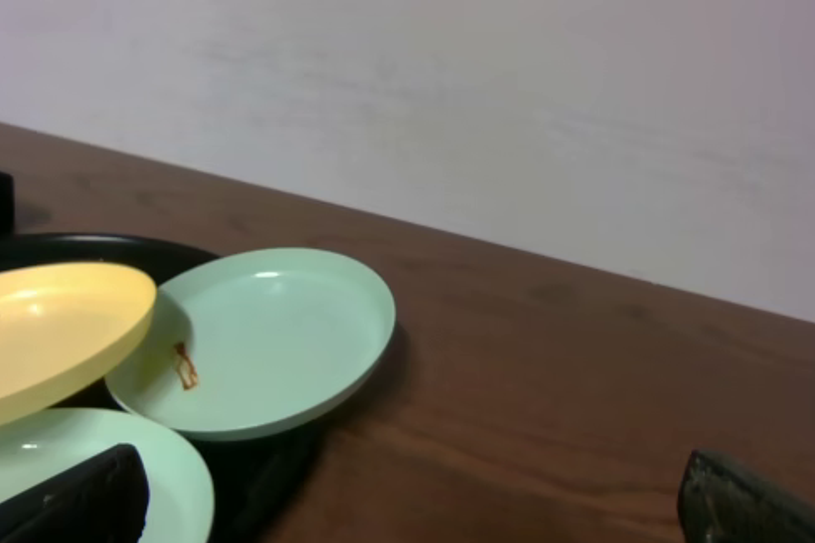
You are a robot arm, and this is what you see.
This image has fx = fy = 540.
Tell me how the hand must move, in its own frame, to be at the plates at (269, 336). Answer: left by 97 millimeters / down by 110 millimeters / forward by 261 millimeters
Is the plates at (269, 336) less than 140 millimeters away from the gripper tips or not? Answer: no
